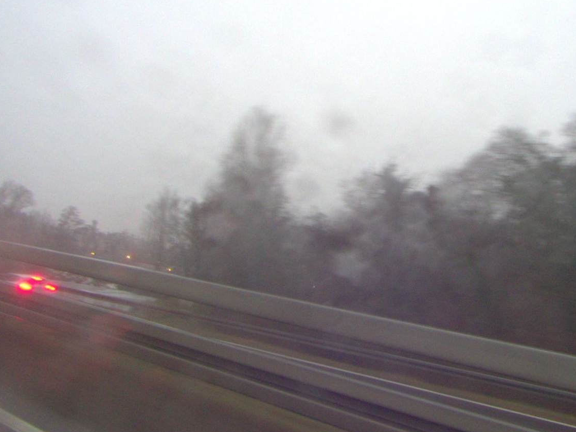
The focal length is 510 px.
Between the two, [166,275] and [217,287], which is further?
[166,275]

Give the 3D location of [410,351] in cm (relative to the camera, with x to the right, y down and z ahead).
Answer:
(539, 574, 2160)

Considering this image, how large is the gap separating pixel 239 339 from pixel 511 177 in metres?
41.8

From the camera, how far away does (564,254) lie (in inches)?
1924

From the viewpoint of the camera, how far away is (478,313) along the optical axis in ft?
79.9

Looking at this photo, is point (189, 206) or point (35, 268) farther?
point (189, 206)

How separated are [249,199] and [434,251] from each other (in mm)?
19051

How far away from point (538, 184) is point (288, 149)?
26635mm

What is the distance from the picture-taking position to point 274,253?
58463 millimetres

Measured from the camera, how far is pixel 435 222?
42.9 metres

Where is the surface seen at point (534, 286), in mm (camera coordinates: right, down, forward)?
(17713, 4776, 34321)

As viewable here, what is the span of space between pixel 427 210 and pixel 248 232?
1820 centimetres

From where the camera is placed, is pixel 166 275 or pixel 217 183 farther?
pixel 217 183

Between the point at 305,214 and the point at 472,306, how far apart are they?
1377 inches

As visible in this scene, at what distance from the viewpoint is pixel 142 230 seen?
2955 centimetres

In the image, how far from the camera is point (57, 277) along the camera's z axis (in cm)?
615

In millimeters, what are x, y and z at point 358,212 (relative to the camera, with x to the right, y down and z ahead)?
(5460, -285, 39154)

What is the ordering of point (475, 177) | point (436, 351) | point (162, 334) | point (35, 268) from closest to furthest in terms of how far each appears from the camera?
point (35, 268) < point (436, 351) < point (162, 334) < point (475, 177)

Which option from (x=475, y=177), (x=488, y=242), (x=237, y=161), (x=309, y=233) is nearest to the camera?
(x=488, y=242)

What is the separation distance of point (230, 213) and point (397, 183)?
32661 millimetres

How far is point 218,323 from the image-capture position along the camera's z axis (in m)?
4.47

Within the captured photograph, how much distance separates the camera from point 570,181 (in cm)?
5250

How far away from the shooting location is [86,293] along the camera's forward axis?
206 inches
